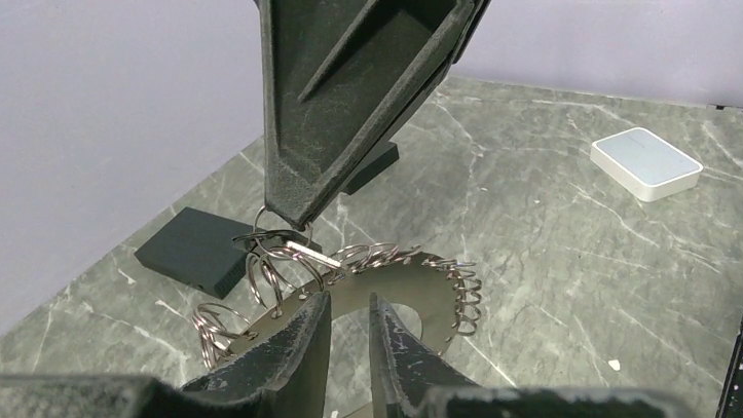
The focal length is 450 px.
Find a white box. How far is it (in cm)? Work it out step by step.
Pixel: (642, 161)
Endpoints: (605, 138), (682, 190)
Size in pixels = √((682 - 605)² + (190 - 138)²) = 93 px
Real size ≈ 10.8 cm
Distance = focal length · real size / size in pixels = 450 · 10.8 / 93 = 52.3 cm
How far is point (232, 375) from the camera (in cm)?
7.9
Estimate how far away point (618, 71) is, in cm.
67.0
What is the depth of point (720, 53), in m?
0.582
